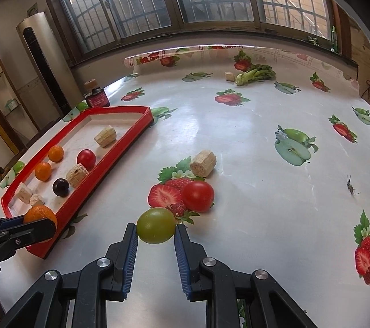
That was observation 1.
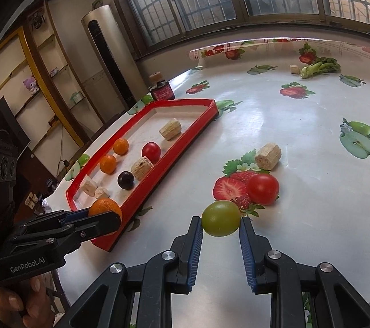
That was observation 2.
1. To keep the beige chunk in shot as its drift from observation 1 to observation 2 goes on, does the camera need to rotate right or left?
Right
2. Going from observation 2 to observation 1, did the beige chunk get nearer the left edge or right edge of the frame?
Left edge
